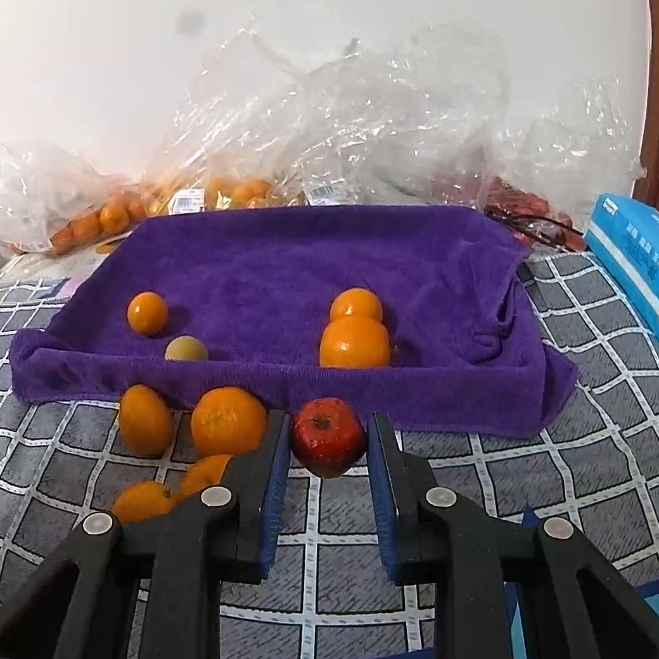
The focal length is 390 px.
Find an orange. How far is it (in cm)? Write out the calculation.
Location: (354, 339)
Edge pixels: (320, 341), (389, 341)
Size in pixels = 389 - 320 = 69 px
True size ≈ 3.7 cm
Distance from the camera = focal length * true size / size in pixels = 390 * 3.7 / 69 = 20.9 cm
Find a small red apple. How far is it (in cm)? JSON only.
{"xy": [329, 442], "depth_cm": 10.3}
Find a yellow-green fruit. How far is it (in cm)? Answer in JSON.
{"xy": [185, 348], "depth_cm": 22.6}
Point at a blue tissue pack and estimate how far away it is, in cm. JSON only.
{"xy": [639, 228], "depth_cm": 23.9}
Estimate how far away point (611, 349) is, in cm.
22.1
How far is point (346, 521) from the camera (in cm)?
16.6
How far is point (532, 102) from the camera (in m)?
0.401
